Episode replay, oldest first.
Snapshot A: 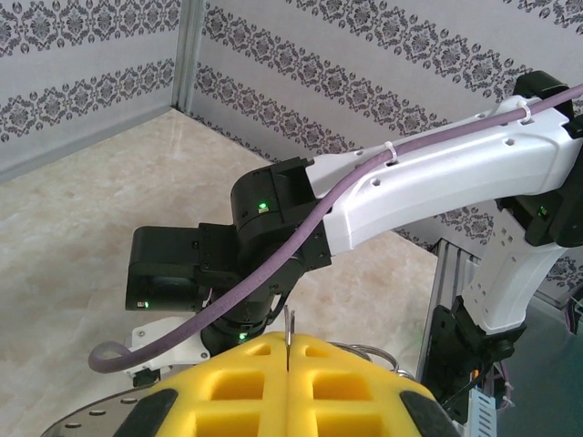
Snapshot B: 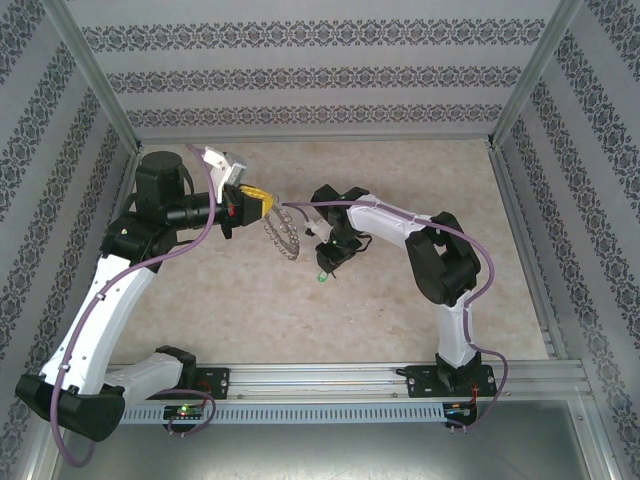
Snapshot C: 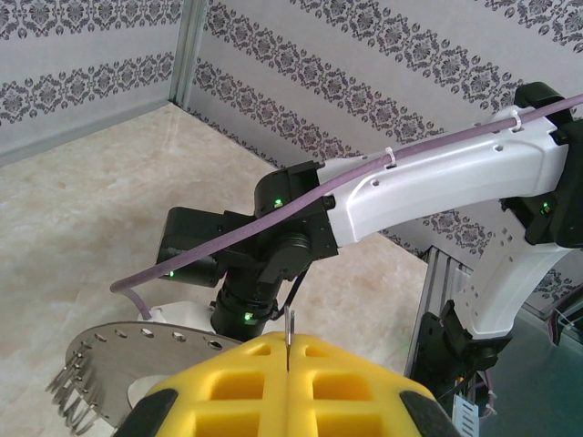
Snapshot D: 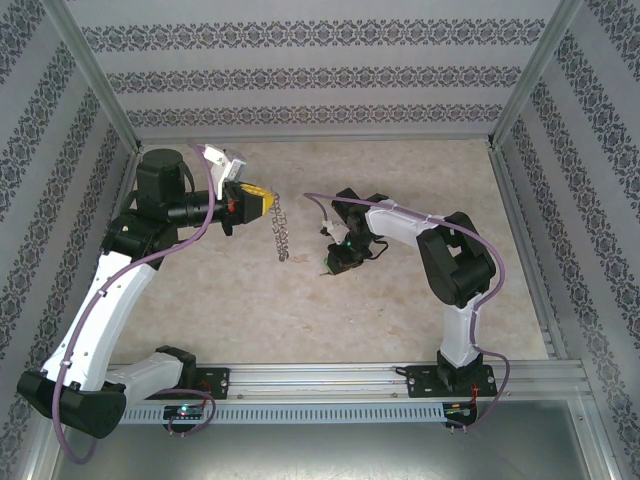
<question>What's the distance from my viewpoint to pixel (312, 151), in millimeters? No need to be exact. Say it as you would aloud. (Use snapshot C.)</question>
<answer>eight hundred fifty-two millimetres</answer>
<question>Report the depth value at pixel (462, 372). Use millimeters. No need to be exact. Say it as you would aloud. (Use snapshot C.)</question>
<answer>five hundred twenty-six millimetres</answer>
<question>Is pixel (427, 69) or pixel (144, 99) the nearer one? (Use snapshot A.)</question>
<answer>pixel (427, 69)</answer>
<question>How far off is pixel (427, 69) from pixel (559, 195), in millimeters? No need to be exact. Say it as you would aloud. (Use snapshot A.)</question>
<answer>four hundred seventy-six millimetres</answer>
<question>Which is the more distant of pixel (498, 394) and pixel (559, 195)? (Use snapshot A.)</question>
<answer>pixel (498, 394)</answer>
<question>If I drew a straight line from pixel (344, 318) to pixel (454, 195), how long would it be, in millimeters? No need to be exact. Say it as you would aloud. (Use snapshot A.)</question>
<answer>three hundred sixty-eight millimetres</answer>
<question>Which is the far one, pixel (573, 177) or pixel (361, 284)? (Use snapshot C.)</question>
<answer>pixel (361, 284)</answer>
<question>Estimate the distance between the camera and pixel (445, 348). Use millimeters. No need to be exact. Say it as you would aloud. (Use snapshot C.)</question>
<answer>five hundred thirty-three millimetres</answer>
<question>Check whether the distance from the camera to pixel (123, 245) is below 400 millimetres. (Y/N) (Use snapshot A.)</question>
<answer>N</answer>
